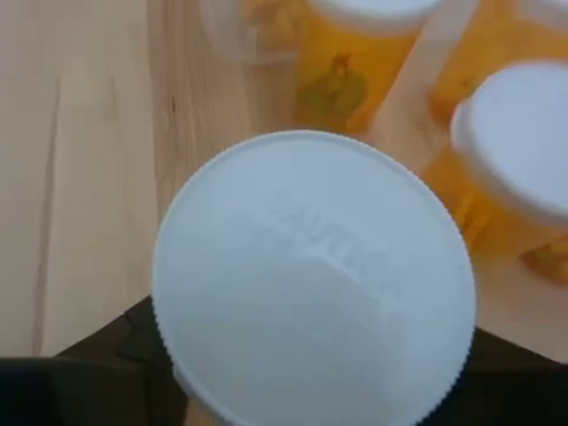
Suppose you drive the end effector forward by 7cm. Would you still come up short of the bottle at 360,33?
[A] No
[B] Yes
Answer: [A] No
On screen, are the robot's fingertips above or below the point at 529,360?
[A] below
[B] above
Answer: [B] above
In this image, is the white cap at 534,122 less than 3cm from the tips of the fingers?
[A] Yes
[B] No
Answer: [B] No
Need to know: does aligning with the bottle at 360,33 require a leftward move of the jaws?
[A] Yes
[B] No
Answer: [B] No
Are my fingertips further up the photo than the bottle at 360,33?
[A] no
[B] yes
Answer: [A] no
